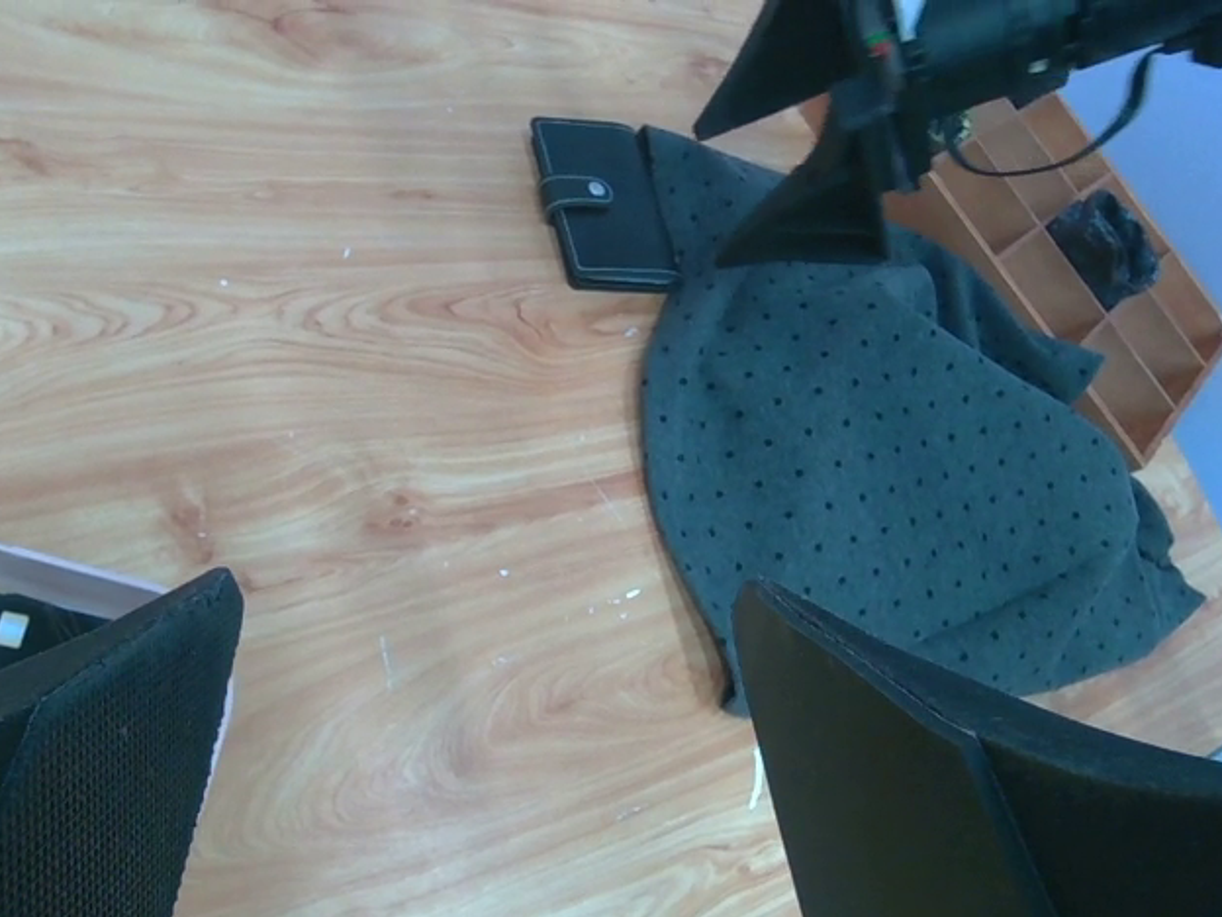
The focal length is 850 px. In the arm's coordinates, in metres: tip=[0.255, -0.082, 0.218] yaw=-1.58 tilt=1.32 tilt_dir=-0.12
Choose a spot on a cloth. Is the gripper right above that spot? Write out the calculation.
Cloth: at (882, 471)
Going straight down, the gripper lands at: (274, 732)
Error right in the picture ≈ 0.297 m
Error up in the picture ≈ 0.150 m
Picture right, in the arm's axes = (cos(yaw), sin(yaw)) = (cos(-1.58), sin(-1.58)) = (-0.009, -1.000)
Picture up, in the arm's axes = (-sin(yaw), cos(yaw)) = (1.000, -0.009)
Move = error right × picture right + error up × picture up = 0.297 × (-0.009, -1.000) + 0.150 × (1.000, -0.009) = (0.147, -0.298) m
Target = tip + move = (0.255, -0.082) + (0.147, -0.298) = (0.402, -0.380) m
Length of the move = √(0.147² + (-0.298)²) = 0.332 m
Lined up (within 0.02 m)? 0.332 ≥ 0.02, so no
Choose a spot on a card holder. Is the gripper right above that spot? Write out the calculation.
Card holder: at (600, 204)
Going straight down, the gripper lands at: (274, 732)
Error right in the picture ≈ 0.140 m
Error up in the picture ≈ 0.292 m
Picture right, in the arm's axes = (cos(yaw), sin(yaw)) = (cos(-1.58), sin(-1.58)) = (-0.009, -1.000)
Picture up, in the arm's axes = (-sin(yaw), cos(yaw)) = (1.000, -0.009)
Move = error right × picture right + error up × picture up = 0.140 × (-0.009, -1.000) + 0.292 × (1.000, -0.009) = (0.291, -0.143) m
Target = tip + move = (0.255, -0.082) + (0.291, -0.143) = (0.546, -0.225) m
Length of the move = √(0.291² + (-0.143)²) = 0.324 m
Lined up (within 0.02 m)? 0.324 ≥ 0.02, so no
